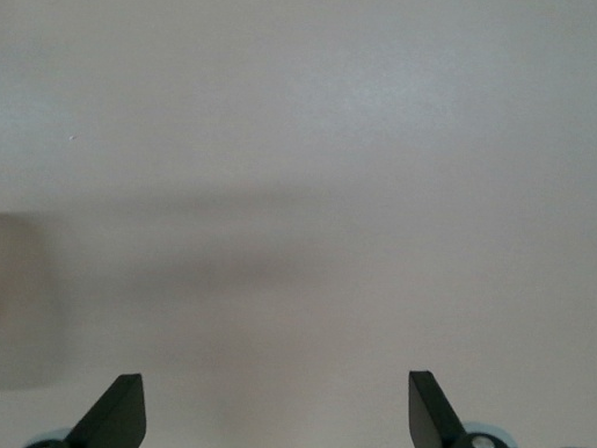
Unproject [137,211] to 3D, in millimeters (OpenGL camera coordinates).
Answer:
(-212, 16, -592)

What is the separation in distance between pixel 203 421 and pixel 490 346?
16.52 inches

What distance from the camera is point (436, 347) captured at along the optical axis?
61.4cm

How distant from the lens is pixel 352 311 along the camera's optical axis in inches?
23.95

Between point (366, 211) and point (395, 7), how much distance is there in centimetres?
25.1

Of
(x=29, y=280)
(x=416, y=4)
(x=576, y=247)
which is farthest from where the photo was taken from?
(x=29, y=280)

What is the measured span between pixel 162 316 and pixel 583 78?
2.043 feet

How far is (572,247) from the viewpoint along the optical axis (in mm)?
579

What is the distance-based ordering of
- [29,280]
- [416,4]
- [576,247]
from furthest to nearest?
[29,280] > [576,247] > [416,4]

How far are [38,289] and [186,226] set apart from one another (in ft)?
0.744

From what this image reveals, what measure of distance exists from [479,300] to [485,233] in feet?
0.298

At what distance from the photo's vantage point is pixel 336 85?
55.1 cm

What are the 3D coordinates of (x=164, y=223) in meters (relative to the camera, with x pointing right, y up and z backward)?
(-0.177, 0.001, -0.594)

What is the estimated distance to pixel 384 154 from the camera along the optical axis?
1.856ft

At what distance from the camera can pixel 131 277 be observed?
2.003ft

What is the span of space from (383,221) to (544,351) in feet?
0.953

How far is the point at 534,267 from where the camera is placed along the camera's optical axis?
23.08 inches

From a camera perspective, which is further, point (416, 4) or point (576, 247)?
point (576, 247)

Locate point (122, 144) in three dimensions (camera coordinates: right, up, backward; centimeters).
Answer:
(-22.6, 10.2, -57.6)

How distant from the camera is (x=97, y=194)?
0.590 meters

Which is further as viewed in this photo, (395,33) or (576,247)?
(576,247)

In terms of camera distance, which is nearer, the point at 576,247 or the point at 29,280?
the point at 576,247

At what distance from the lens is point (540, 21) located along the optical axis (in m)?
0.527
